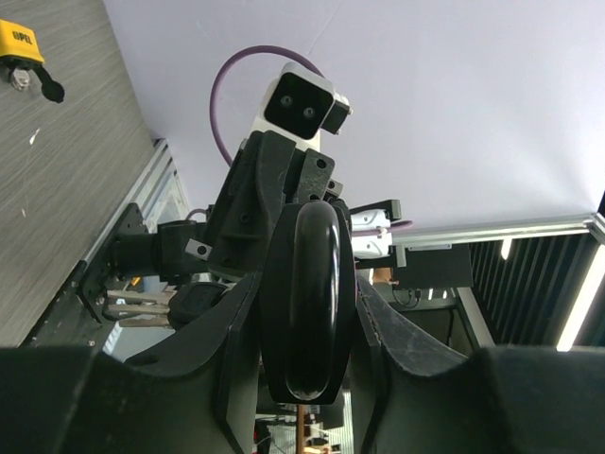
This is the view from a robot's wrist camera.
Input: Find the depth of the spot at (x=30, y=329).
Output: 0.433 m
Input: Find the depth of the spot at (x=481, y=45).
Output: 0.711 m
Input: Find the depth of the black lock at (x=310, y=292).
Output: 0.101 m
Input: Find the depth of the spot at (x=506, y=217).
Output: 0.933 m
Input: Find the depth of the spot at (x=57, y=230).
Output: 0.480 m
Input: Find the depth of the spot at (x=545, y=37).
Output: 0.701 m
